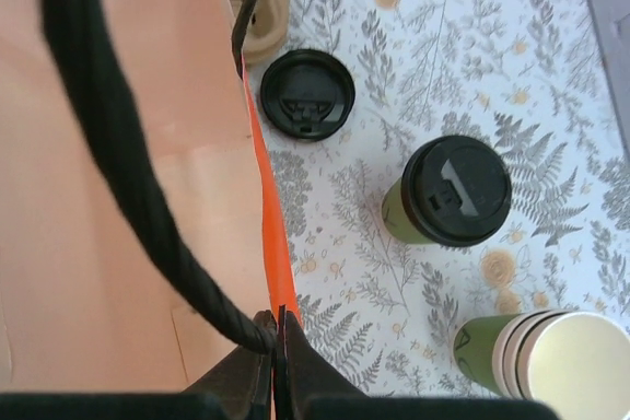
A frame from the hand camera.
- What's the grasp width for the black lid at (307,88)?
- approx. 9.1cm
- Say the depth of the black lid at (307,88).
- approx. 43.1cm
